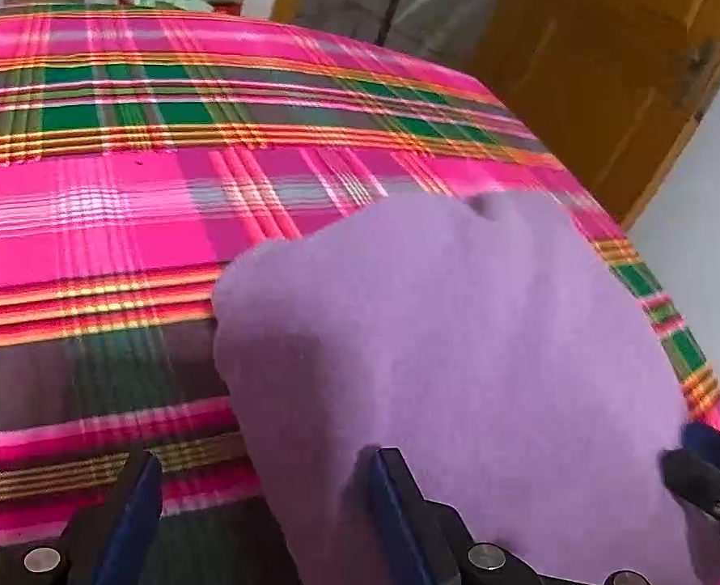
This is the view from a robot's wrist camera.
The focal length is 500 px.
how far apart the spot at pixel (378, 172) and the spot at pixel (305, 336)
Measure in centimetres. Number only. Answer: 21.6
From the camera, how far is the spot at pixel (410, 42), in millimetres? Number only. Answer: 1725
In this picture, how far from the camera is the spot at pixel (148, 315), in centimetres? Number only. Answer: 18.5
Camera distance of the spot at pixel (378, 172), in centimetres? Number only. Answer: 33.1
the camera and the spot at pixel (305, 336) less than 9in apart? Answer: Yep.
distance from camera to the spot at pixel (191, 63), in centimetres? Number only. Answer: 37.5
